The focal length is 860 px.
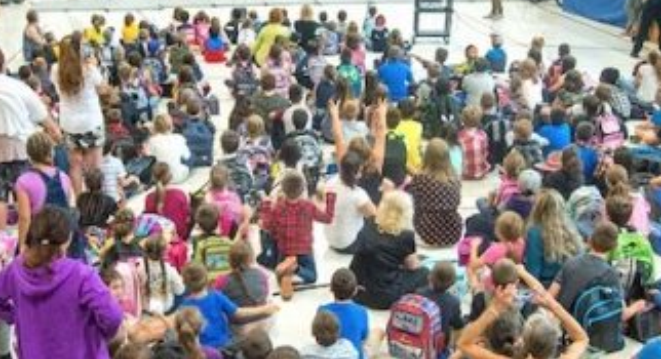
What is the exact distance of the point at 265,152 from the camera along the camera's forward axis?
7.37 metres

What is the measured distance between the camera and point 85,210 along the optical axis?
5.56m

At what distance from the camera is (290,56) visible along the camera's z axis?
10.2 m

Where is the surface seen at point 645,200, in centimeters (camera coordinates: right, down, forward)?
(235, 17, 660)

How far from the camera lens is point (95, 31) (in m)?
10.9

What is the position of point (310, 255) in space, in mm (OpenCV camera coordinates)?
(-138, 526, 5882)

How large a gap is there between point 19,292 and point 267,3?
1505 centimetres

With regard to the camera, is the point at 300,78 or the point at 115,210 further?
the point at 300,78

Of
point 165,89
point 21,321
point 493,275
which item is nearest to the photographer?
point 21,321

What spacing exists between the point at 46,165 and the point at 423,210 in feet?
9.10

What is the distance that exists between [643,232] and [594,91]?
2625 millimetres

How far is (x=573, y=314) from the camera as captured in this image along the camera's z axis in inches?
193

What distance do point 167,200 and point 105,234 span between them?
61cm

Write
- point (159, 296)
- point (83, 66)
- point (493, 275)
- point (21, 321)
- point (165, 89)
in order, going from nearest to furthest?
1. point (21, 321)
2. point (493, 275)
3. point (159, 296)
4. point (83, 66)
5. point (165, 89)

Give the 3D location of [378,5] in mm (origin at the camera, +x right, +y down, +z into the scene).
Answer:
(942, -3474, 17710)

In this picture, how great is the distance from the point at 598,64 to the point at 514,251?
8.46 meters

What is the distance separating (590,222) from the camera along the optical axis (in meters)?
6.04

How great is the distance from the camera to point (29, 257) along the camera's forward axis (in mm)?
3404

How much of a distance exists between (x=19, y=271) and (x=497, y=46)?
8167 mm

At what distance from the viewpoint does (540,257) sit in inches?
203

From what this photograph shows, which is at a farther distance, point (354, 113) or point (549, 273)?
point (354, 113)

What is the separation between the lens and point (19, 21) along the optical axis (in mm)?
16836
